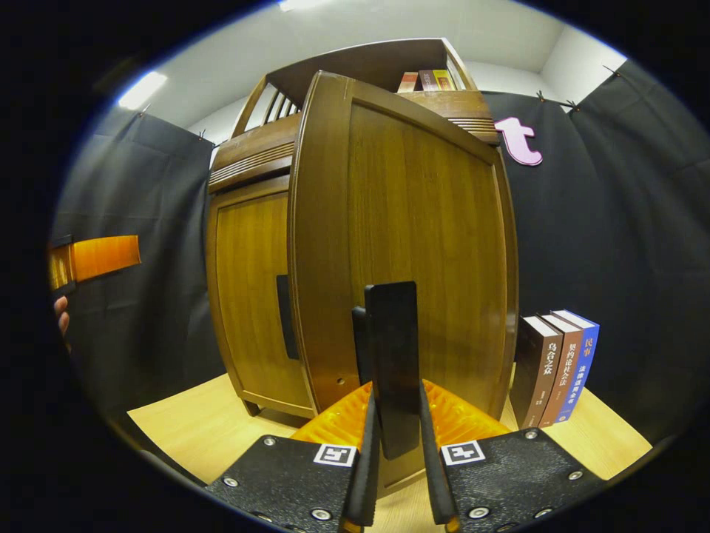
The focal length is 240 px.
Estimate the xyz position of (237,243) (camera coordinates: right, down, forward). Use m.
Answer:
(-0.185, -0.040, 0.337)

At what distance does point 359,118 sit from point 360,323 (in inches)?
6.49

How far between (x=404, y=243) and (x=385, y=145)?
0.090m

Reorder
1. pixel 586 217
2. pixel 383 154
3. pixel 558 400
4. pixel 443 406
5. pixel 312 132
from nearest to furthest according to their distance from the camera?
pixel 443 406
pixel 312 132
pixel 383 154
pixel 558 400
pixel 586 217

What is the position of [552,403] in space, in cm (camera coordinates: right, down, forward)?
(36.2, 30.1, 25.3)

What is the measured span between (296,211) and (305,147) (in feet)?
0.152

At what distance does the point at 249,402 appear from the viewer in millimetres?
468

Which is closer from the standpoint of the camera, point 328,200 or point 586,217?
point 328,200

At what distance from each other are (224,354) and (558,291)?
3.434 ft

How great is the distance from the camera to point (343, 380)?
12.8 cm

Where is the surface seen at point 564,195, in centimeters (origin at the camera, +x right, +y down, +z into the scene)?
(81.4, -34.0, 62.0)

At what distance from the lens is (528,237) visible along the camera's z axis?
68.3cm

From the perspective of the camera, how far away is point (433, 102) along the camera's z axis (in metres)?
0.228

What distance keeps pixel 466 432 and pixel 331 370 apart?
0.273 ft

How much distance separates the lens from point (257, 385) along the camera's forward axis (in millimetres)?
386

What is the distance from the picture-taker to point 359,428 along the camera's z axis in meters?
0.083

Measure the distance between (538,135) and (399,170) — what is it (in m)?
1.058

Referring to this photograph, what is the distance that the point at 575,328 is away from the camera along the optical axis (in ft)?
0.853

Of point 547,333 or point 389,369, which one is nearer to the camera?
point 389,369

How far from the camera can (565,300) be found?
0.616 metres

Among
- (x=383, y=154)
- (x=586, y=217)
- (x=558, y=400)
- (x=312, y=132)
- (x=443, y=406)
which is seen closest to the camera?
(x=443, y=406)

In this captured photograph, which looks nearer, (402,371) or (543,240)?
(402,371)

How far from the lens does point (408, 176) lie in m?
0.173
